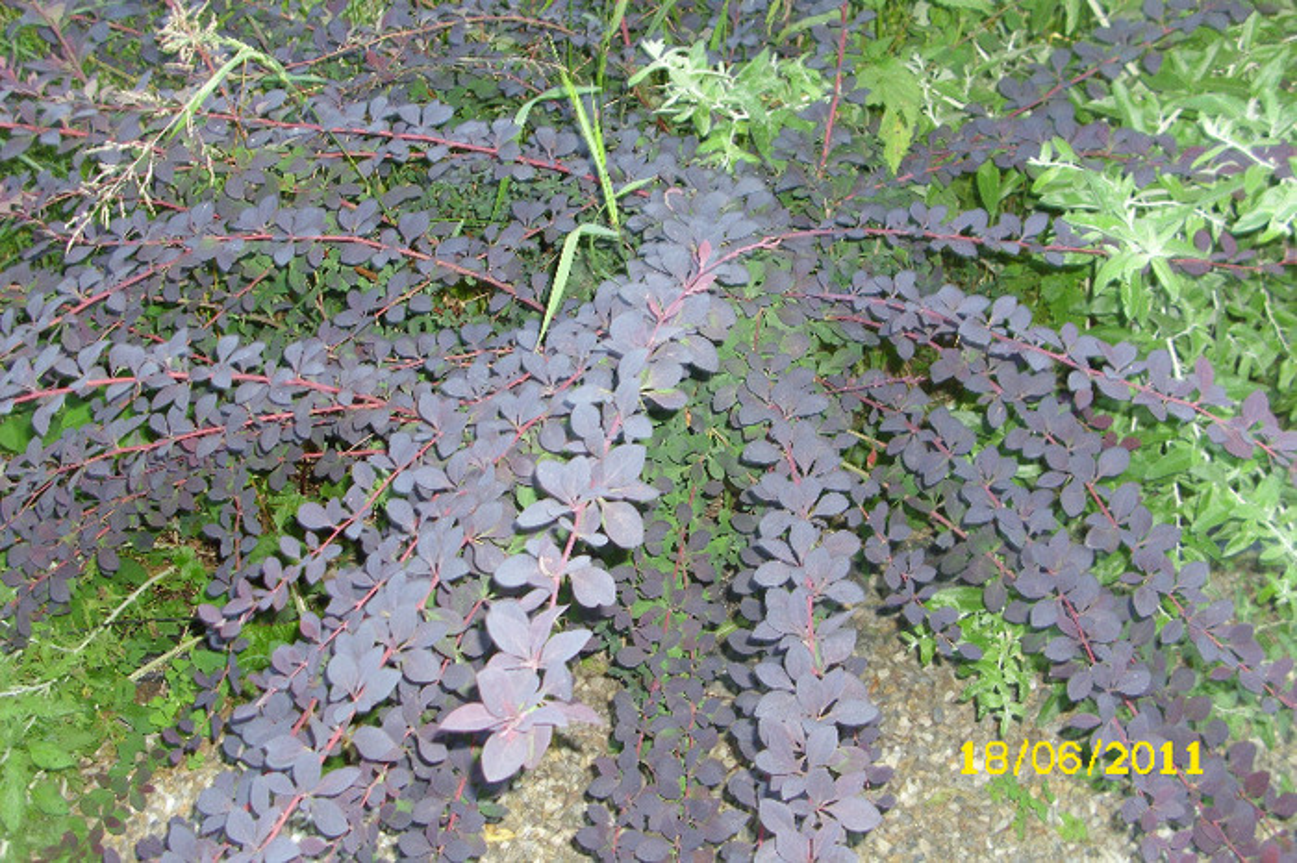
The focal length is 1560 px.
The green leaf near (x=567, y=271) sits 119 cm from the camera.
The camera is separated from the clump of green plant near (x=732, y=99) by 136 cm.
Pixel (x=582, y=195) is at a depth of 137 cm.
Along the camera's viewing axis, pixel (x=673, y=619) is 126 cm out.
